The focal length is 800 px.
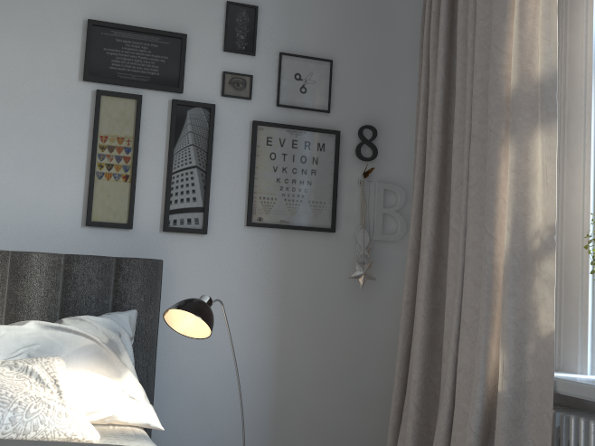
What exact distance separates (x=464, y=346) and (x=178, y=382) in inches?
42.8

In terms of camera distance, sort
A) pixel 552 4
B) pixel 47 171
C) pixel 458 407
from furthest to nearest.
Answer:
pixel 47 171
pixel 458 407
pixel 552 4

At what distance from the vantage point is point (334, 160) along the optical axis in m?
3.24

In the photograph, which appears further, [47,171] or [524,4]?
[47,171]

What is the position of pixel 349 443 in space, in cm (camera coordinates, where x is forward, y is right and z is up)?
(320, 21, -88)

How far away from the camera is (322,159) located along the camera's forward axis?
323cm

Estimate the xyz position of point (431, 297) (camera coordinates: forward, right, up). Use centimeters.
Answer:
(280, 47, -26)

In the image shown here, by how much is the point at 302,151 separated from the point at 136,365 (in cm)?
105

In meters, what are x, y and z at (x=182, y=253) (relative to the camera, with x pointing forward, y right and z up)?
(3.04, -0.43, -0.12)

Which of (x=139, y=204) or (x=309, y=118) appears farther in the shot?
(x=309, y=118)

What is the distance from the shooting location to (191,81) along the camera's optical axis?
3.09 meters

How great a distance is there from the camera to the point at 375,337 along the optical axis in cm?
326

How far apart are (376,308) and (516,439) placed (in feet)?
3.37

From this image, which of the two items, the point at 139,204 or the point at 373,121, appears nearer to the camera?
the point at 139,204

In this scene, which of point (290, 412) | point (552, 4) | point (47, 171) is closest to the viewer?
point (552, 4)

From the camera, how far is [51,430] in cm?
212

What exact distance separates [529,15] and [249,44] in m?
1.17

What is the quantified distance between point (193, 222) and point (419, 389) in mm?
1037

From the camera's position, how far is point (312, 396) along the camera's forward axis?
3.16 m

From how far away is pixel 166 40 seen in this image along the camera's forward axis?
307 cm

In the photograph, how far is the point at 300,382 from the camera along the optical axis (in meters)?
3.15

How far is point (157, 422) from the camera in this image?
249cm

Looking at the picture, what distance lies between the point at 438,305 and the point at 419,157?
57 cm
